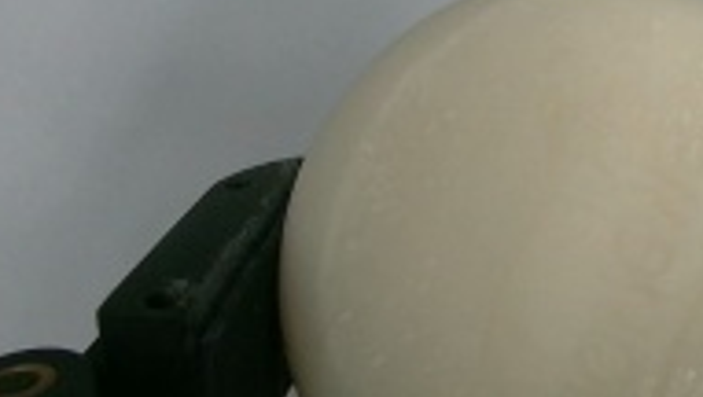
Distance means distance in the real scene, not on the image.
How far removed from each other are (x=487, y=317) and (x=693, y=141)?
0.025m

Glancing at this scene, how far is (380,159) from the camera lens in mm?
77

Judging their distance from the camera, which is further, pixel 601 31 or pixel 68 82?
pixel 68 82

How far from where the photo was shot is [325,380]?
7.7 centimetres

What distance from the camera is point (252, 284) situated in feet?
0.256

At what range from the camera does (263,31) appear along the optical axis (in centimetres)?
17.4

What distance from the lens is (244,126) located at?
0.564 ft

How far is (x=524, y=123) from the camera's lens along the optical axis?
2.92 inches

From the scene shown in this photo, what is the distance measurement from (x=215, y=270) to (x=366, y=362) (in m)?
0.016

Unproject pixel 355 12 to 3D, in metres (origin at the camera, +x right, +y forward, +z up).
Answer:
(0.001, 0.171, 0.040)

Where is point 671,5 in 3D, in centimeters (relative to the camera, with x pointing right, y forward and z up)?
(3.2, 7.5, 1.9)

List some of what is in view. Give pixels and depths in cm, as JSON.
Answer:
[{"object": "cream soap ball", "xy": [590, 281], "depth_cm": 7.0}]

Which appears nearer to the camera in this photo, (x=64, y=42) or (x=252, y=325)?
(x=252, y=325)

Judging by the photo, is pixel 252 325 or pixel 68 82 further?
pixel 68 82

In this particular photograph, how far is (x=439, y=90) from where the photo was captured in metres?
0.077

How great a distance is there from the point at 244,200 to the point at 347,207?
0.051ft

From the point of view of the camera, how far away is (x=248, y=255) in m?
0.080
